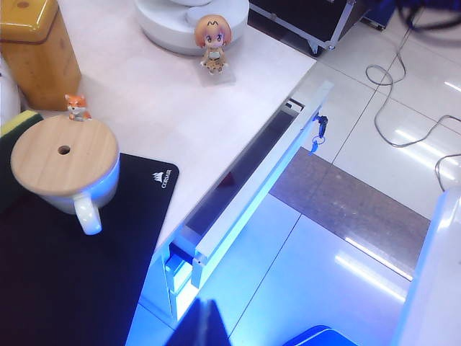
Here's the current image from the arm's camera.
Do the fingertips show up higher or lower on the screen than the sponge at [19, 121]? The fingertips are lower in the frame.
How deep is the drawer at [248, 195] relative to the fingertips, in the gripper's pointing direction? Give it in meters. Around 0.310 meters forward.
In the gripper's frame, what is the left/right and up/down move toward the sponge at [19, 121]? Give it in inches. It's 9.3 inches to the left and 1.9 inches down in the gripper's frame.
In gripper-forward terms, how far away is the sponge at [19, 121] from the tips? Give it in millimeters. 283 millimeters from the fingertips.
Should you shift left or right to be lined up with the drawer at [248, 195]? My answer: right.
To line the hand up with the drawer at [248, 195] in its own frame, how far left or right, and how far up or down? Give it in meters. The sideways and vertical offset from the gripper's axis to the drawer at [248, 195] is 0.023 meters to the right and 0.162 meters down.
